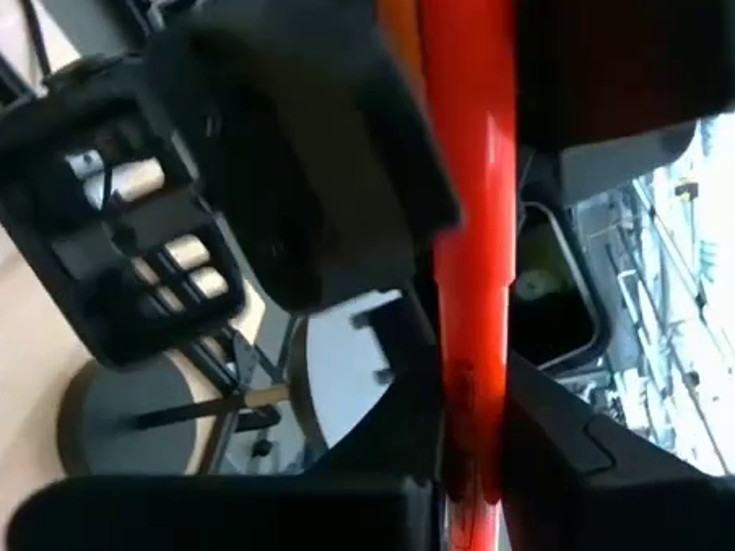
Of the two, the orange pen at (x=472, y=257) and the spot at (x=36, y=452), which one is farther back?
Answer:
spot at (x=36, y=452)
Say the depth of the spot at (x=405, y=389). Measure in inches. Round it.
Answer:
3
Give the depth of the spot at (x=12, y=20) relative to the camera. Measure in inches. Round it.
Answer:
21
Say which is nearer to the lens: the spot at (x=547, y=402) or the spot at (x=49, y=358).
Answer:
spot at (x=547, y=402)
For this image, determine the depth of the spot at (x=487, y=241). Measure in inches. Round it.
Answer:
3
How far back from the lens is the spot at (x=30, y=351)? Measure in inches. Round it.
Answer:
19
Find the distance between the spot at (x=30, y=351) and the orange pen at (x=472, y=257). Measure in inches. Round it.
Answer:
20
